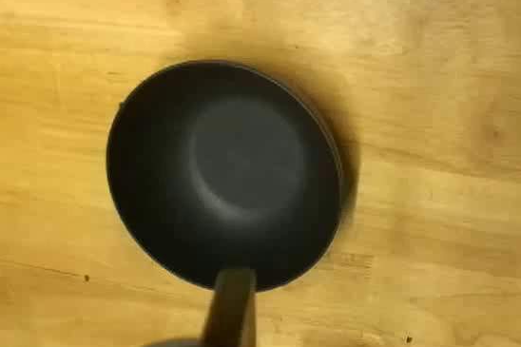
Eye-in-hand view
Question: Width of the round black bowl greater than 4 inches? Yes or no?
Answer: Yes

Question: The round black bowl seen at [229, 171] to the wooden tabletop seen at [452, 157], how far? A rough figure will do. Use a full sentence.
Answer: The straight-line distance between the round black bowl and the wooden tabletop is 7 inches.

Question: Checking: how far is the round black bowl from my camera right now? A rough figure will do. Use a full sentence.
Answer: The camera sees the round black bowl at a depth of 22 inches.

